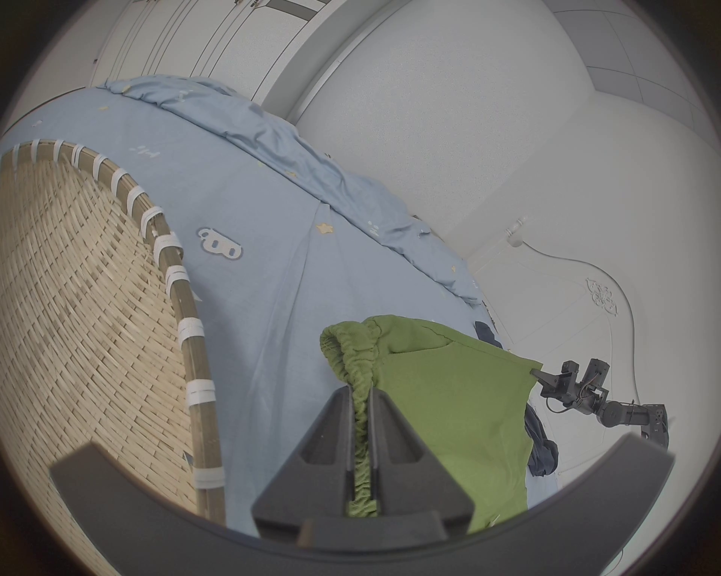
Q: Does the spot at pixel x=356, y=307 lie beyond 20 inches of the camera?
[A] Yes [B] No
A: [B] No
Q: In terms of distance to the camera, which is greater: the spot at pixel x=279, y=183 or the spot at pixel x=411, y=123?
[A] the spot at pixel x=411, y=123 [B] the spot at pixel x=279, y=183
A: [A] the spot at pixel x=411, y=123
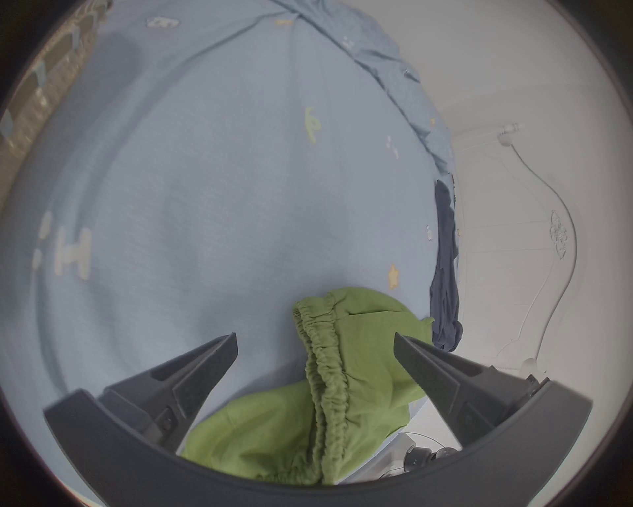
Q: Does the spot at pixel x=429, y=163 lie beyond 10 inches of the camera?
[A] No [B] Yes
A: [B] Yes
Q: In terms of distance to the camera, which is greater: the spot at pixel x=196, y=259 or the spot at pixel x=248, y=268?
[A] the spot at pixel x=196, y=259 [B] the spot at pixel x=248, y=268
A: [B] the spot at pixel x=248, y=268
